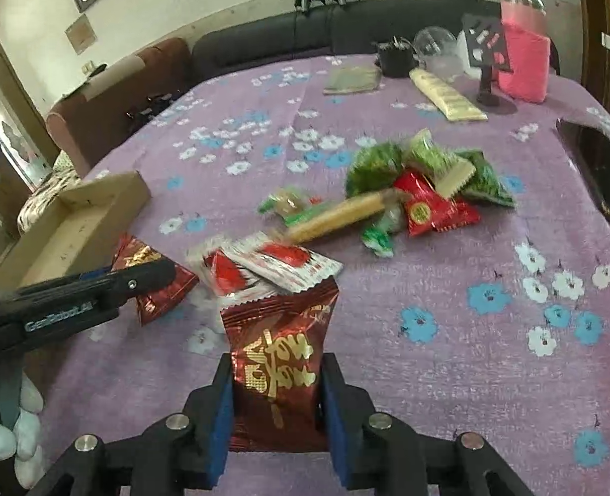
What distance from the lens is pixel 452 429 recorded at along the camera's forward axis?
115 millimetres

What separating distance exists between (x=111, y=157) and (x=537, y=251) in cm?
62.0

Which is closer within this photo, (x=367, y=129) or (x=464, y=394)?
(x=464, y=394)

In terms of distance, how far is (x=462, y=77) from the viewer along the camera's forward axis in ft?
1.272

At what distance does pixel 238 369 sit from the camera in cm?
9.8

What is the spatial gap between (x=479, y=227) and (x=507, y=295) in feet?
0.186

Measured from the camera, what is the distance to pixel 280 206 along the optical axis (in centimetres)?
23.3

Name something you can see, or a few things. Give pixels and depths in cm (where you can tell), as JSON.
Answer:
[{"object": "black stand", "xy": [489, 57], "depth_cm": 28.2}, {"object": "black phone", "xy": [607, 178]}, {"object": "clear cup", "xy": [436, 47]}, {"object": "pink bottle", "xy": [524, 52]}, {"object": "pale long packet", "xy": [446, 94], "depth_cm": 31.5}]

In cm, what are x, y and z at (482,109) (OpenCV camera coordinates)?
(22.3, -17.8, 31.3)

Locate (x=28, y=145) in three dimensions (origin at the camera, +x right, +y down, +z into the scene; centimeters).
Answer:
(-274.5, -116.1, 206.8)

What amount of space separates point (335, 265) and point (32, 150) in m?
3.542

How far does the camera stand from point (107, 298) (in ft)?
0.398

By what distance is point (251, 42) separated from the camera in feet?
4.219

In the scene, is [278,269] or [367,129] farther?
[367,129]

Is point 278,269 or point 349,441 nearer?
point 349,441

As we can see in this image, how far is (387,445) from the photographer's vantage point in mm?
63

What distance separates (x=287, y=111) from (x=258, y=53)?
3.999 feet

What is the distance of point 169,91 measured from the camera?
1.454 metres
